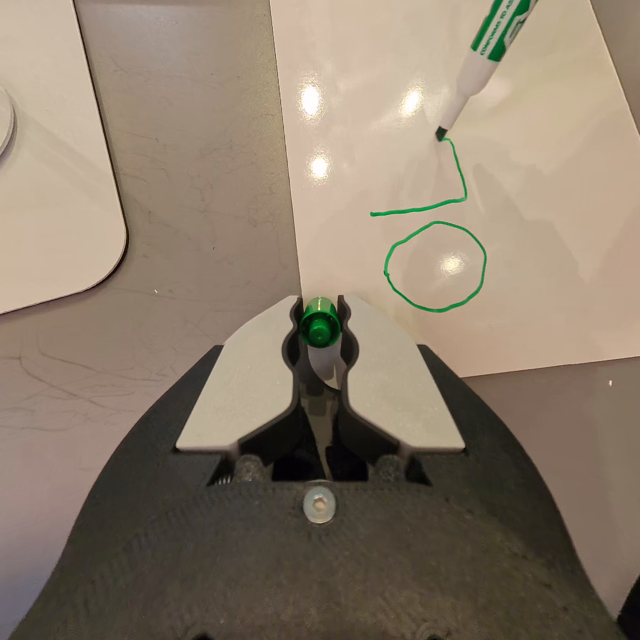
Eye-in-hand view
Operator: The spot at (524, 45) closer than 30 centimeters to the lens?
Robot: Yes.
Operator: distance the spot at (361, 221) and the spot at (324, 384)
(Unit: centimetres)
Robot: 9.5
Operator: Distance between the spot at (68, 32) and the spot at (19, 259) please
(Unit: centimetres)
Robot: 14.8
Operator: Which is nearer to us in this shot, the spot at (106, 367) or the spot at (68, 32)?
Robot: spot at (106, 367)
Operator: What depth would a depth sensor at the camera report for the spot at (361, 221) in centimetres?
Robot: 15.6
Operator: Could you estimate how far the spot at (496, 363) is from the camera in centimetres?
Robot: 14.5
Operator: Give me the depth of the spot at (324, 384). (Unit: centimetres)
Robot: 14.0
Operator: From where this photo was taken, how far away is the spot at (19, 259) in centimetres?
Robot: 14.0
